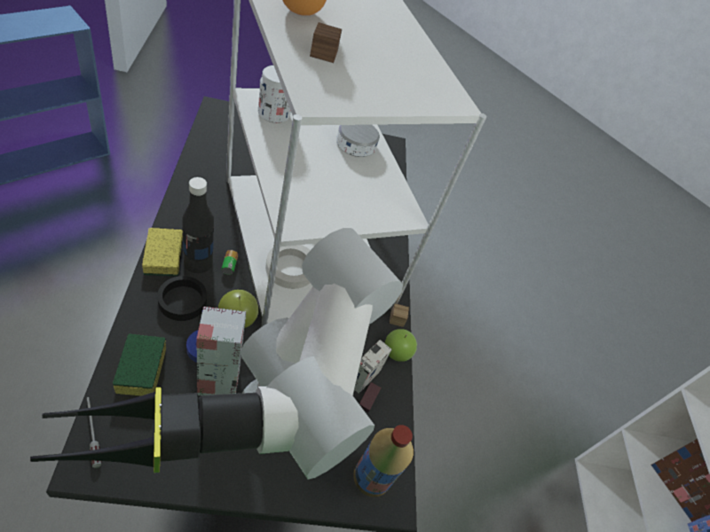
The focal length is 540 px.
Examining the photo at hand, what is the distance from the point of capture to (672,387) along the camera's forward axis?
2.446 meters

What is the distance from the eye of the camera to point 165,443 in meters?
0.569

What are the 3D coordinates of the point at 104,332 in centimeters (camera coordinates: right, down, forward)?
(-93.7, 24.7, 202.2)

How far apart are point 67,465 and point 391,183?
29.25 inches

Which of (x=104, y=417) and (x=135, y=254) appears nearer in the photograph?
(x=104, y=417)

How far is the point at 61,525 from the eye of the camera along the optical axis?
63.21 inches

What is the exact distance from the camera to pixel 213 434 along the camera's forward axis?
0.591 meters

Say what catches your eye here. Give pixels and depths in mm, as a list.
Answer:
- sponge [162,252]: 1125 mm
- bottle [198,230]: 1046 mm
- block [398,315]: 1152 mm
- jar [272,97]: 1049 mm

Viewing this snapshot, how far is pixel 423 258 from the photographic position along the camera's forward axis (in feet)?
8.593

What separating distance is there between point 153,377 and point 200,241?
0.913 feet

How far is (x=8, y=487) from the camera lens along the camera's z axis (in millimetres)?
1638

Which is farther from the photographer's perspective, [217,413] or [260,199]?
[260,199]

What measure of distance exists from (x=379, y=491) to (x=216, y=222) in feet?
2.265

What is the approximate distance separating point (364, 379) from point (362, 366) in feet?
0.115

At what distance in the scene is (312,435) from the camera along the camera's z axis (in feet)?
1.991

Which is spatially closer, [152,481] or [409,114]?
[409,114]

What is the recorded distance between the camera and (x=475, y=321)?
8.005 feet

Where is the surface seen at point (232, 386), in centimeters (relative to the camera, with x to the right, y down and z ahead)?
(-21.6, 21.1, 95.1)
